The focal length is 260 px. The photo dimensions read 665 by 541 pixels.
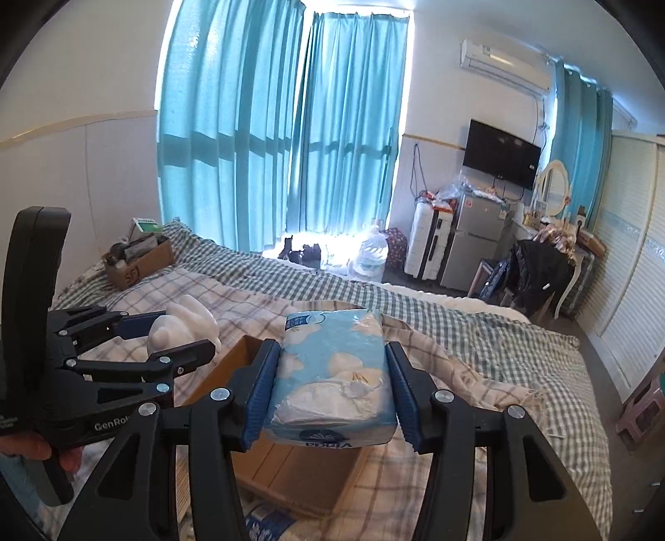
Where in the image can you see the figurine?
[183,324]

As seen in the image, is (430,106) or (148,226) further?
(430,106)

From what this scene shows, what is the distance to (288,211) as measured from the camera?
2.432 metres

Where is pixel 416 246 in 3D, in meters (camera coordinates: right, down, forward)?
(0.655, -0.261, 1.918)

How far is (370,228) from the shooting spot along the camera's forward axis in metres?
2.068

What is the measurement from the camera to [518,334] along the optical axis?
1.691 feet

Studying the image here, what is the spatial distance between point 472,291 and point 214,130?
1903 mm

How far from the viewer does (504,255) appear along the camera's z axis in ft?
5.966

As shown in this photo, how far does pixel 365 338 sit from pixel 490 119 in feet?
7.959

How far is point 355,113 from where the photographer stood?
77.32 inches

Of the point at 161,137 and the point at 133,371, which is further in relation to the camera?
the point at 161,137

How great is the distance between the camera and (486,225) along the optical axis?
5.564 feet

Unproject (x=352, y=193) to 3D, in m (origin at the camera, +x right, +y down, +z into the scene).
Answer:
(0.188, -0.813, 2.319)

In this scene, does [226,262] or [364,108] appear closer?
[226,262]

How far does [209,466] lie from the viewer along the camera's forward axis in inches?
1.70

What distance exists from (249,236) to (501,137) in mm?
2238

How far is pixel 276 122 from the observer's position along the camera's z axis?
5.420 feet

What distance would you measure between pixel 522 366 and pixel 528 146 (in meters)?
2.168
